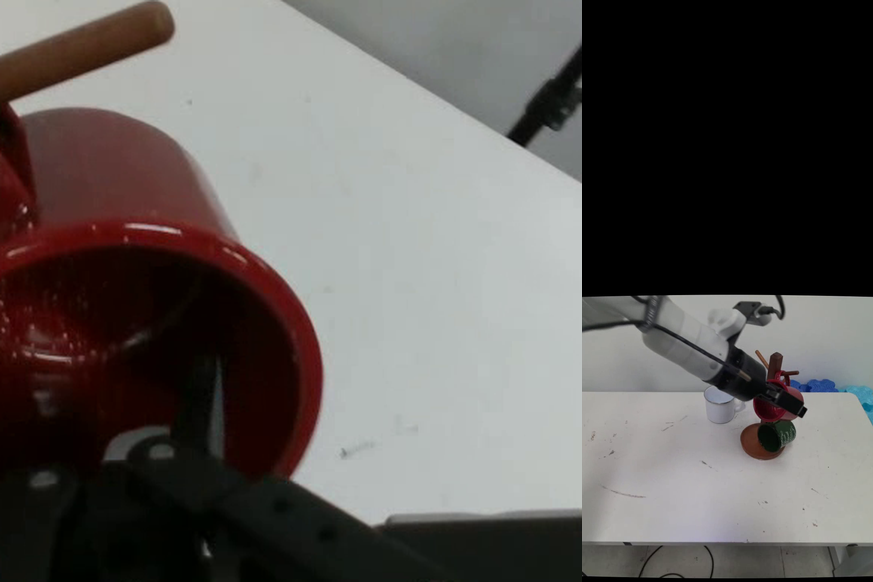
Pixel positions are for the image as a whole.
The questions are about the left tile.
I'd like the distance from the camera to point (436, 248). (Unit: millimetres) 558 mm.
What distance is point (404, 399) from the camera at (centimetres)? 50.1 cm.
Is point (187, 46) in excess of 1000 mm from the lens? No.
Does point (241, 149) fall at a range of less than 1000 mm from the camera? Yes.
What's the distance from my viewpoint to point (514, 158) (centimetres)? 61.6 cm.
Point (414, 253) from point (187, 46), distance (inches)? 7.8 in.
